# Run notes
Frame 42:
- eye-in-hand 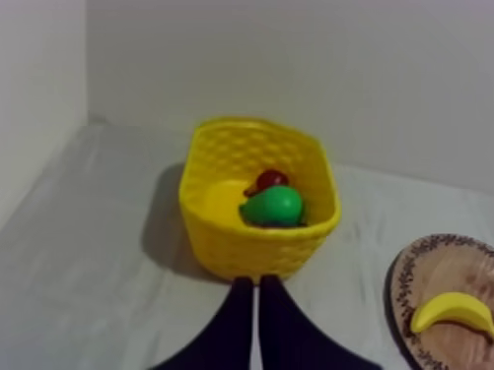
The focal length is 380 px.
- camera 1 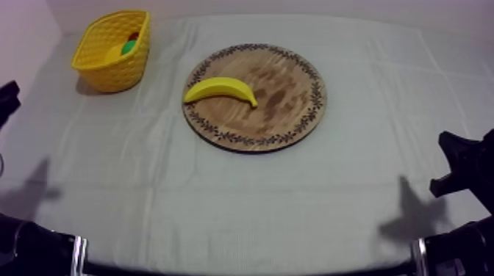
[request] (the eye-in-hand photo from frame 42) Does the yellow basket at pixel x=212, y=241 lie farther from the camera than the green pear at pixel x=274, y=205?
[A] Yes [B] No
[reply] B
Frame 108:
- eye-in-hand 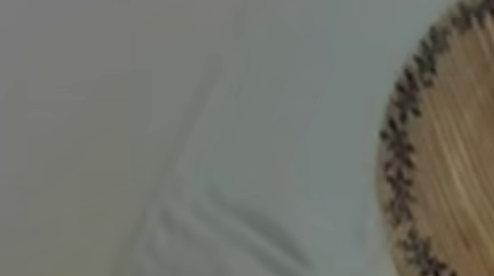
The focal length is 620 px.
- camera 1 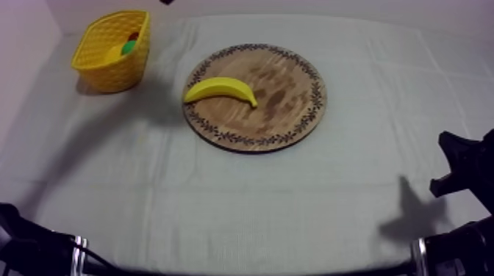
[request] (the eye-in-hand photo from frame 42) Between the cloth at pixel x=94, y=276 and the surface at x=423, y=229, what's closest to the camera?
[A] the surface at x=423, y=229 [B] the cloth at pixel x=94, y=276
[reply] B
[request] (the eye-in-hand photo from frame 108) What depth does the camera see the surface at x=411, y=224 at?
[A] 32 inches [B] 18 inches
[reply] B
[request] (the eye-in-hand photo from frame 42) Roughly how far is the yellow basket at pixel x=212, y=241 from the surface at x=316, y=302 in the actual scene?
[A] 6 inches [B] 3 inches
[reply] A
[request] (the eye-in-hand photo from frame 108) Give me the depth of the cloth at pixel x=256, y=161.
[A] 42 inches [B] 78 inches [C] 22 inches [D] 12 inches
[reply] C
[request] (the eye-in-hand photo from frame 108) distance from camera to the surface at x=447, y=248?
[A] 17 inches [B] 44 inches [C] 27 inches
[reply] A
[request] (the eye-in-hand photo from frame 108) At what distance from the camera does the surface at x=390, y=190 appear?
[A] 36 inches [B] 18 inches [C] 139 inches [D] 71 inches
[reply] B
